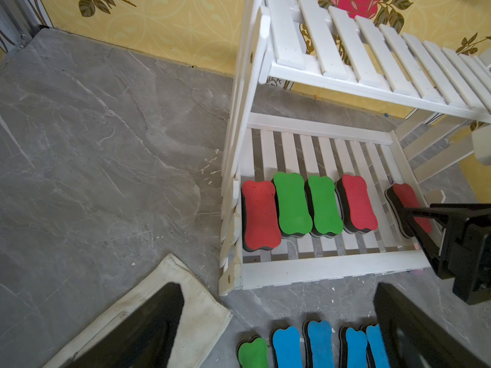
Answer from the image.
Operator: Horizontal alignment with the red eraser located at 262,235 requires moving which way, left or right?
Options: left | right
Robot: left
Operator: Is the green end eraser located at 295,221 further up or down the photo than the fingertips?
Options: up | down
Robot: up
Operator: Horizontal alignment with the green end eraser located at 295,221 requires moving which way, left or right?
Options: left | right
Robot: right
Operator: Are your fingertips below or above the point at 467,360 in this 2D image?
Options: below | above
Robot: above
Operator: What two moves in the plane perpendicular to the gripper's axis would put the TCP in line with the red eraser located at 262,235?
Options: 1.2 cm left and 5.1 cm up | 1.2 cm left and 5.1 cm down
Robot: 1.2 cm left and 5.1 cm down
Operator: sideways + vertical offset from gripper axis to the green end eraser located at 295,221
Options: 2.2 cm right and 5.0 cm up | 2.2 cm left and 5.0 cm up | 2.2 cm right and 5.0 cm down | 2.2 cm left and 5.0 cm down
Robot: 2.2 cm right and 5.0 cm down
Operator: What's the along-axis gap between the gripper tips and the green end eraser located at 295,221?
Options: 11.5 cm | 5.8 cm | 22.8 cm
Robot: 11.5 cm
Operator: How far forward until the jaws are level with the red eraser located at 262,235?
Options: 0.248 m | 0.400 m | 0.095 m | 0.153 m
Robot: 0.095 m
